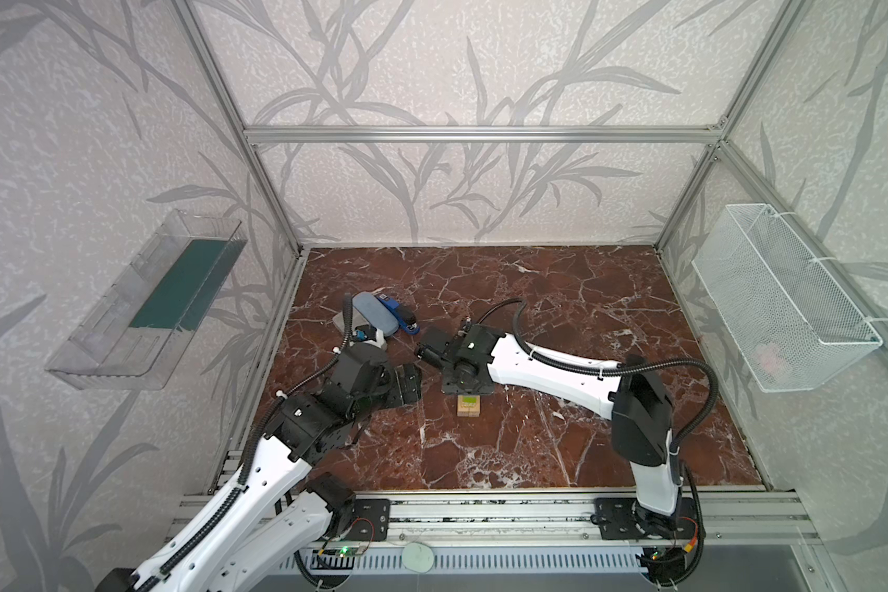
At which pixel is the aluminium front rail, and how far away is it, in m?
(734, 518), 0.767 m
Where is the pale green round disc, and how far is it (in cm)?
(417, 557), 69.3 cm
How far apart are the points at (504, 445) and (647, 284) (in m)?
0.653
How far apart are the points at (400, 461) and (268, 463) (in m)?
0.416
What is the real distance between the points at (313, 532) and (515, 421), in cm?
45.9
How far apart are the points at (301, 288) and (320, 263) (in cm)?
10.5
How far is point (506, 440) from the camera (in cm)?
85.6
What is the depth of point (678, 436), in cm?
52.7
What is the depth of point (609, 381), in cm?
49.1
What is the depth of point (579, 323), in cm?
105.8
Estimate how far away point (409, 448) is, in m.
0.846
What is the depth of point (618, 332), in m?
1.043
